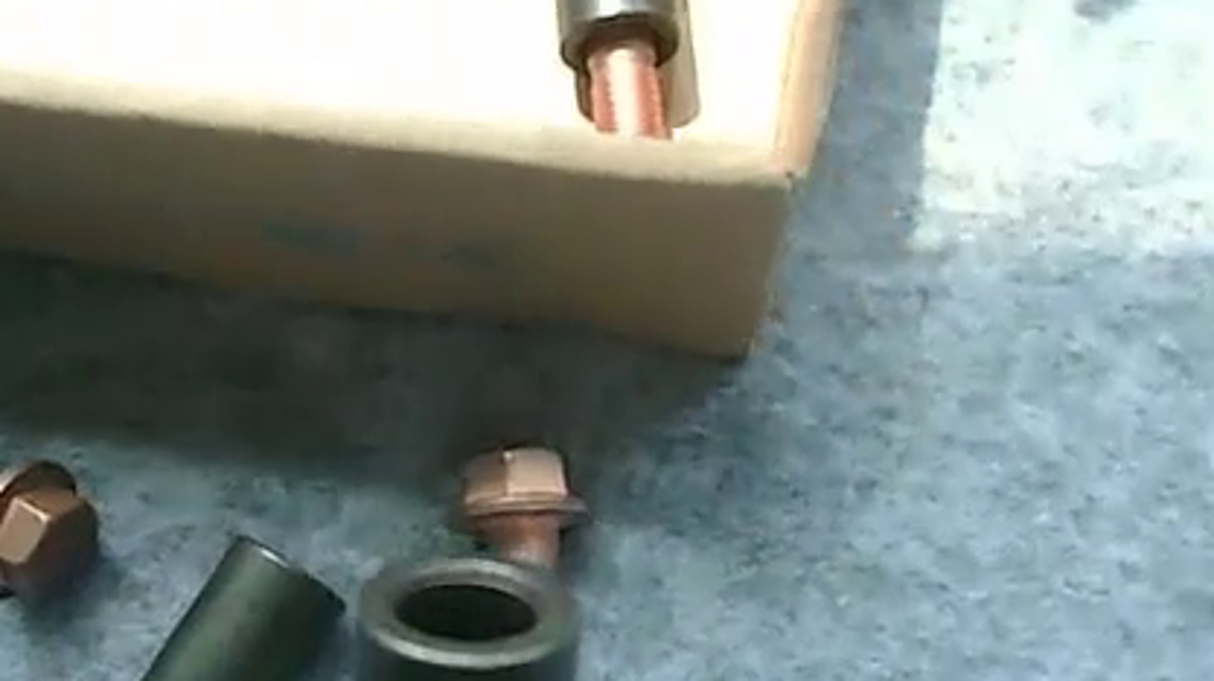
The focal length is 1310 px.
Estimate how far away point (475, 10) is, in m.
0.207
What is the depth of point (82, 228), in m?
0.189
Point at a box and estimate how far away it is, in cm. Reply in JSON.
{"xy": [251, 56], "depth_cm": 20.9}
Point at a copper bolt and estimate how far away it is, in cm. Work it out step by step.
Position in the image: (621, 71)
Endpoints: (588, 95), (661, 86)
Size in the image = √((661 − 588)² + (95 − 86)²) = 74 px
Real size ≈ 1.0 cm
Distance = focal length × real size ÷ size in the image = 1310 × 1.0 ÷ 74 = 17.7 cm
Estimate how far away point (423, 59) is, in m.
0.206
